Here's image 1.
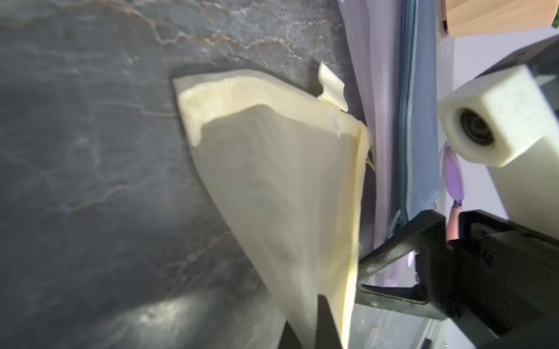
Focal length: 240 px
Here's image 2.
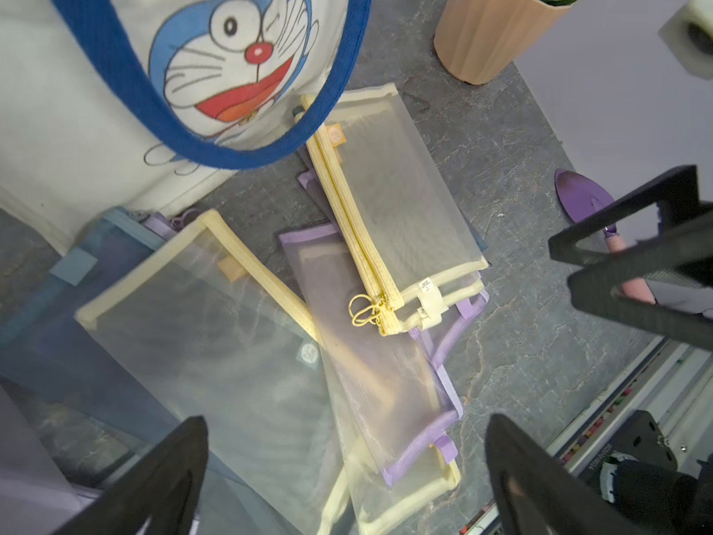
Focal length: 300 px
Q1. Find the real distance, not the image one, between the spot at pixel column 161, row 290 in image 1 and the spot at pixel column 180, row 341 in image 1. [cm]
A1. 1.8 cm

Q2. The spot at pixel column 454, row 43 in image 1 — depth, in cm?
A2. 42.0 cm

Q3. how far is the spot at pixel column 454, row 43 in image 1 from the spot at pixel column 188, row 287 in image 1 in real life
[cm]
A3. 55.6 cm

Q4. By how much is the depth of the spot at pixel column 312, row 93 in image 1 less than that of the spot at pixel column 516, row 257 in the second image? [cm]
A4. 27.4 cm

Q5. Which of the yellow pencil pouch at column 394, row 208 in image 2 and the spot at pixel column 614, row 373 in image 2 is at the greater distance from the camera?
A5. the spot at pixel column 614, row 373 in image 2

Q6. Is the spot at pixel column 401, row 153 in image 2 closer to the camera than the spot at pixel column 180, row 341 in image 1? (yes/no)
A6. no

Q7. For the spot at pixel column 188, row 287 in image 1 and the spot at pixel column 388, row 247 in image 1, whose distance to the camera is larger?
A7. the spot at pixel column 388, row 247 in image 1

